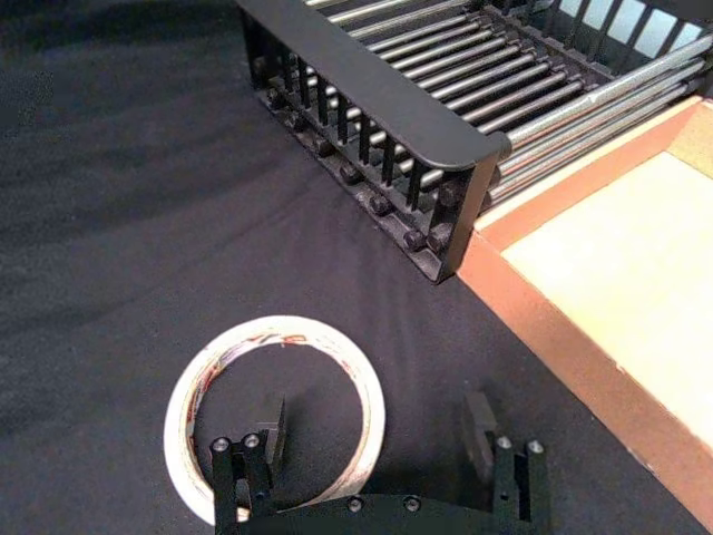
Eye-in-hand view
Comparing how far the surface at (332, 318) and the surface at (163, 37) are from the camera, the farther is the surface at (163, 37).
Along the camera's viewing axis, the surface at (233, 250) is 10in out.
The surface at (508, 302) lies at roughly 8in from the camera.
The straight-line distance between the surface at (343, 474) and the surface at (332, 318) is 3in.
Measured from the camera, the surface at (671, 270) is 10in away.
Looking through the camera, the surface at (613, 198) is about 11in away.
